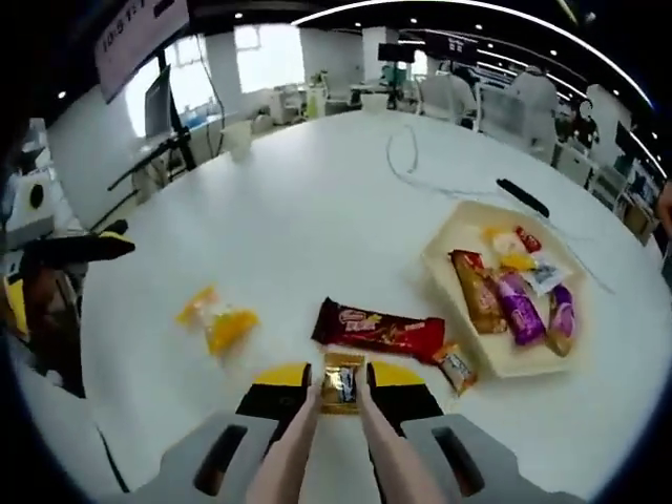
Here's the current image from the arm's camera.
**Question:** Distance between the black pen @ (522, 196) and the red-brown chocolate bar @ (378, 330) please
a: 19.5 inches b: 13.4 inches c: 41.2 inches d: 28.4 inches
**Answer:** b: 13.4 inches

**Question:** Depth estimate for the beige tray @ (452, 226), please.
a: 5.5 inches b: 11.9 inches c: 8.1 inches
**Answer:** c: 8.1 inches

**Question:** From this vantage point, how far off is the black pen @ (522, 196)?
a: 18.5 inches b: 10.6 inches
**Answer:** b: 10.6 inches

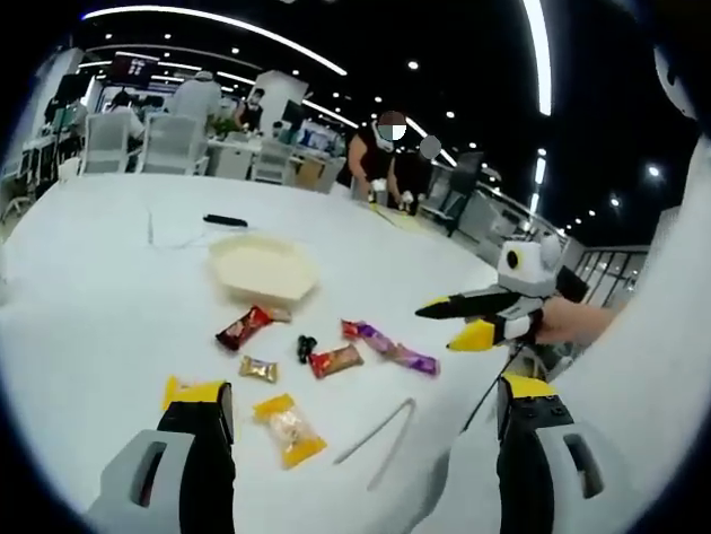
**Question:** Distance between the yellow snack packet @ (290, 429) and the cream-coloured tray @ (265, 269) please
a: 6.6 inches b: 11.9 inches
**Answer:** b: 11.9 inches

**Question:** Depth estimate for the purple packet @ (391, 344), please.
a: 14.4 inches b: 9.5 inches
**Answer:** a: 14.4 inches

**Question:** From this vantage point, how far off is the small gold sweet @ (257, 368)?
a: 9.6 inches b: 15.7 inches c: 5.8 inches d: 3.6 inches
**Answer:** a: 9.6 inches

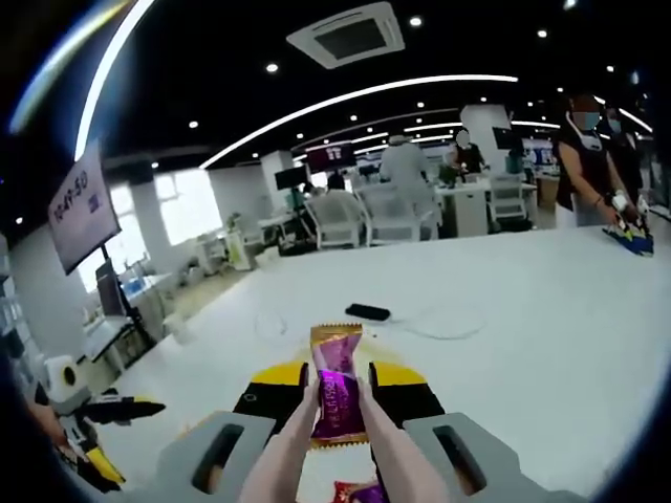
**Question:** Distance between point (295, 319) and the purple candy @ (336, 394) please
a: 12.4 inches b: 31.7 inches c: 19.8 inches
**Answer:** c: 19.8 inches

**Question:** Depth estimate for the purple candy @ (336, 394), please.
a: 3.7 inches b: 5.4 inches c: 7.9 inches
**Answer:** a: 3.7 inches

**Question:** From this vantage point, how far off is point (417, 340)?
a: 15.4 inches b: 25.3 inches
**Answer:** a: 15.4 inches

